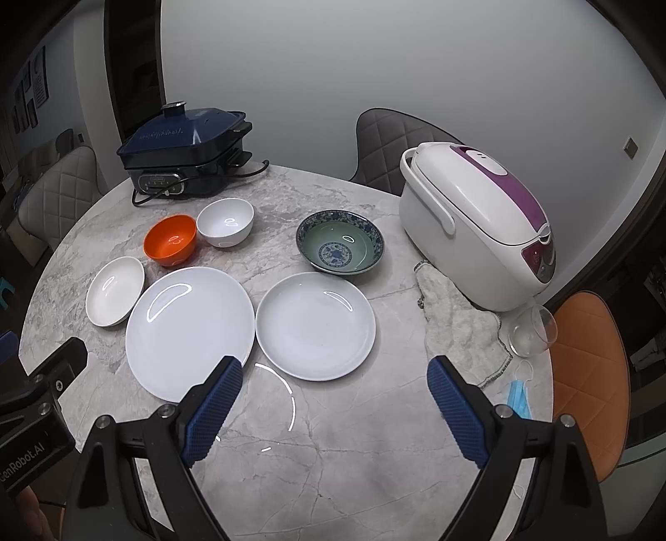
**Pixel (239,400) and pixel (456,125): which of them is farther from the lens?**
pixel (456,125)

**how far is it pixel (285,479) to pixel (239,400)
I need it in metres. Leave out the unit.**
0.124

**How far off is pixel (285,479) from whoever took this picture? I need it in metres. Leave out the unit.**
0.254

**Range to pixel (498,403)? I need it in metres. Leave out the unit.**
0.333

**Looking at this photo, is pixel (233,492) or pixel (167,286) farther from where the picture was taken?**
pixel (167,286)

